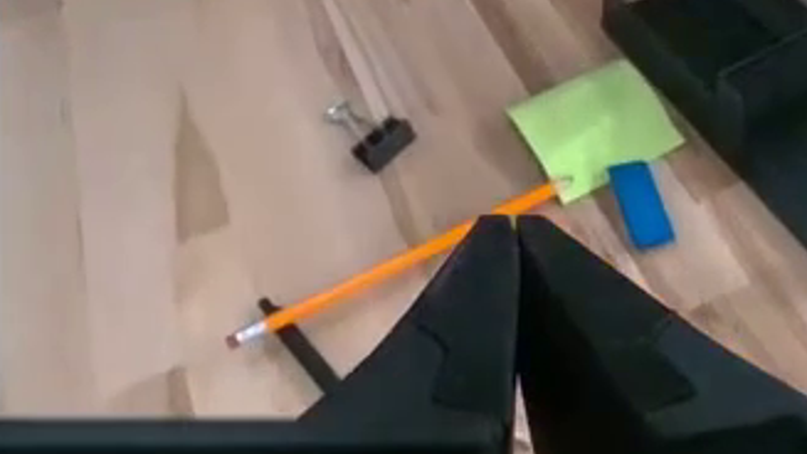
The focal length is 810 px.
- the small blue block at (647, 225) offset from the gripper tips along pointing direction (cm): 25
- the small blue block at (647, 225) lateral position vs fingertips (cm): 9 to the right
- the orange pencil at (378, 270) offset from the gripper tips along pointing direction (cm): 24
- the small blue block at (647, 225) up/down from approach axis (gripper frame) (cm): 14 down
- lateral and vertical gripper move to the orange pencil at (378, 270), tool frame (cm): 4 to the left / 16 down
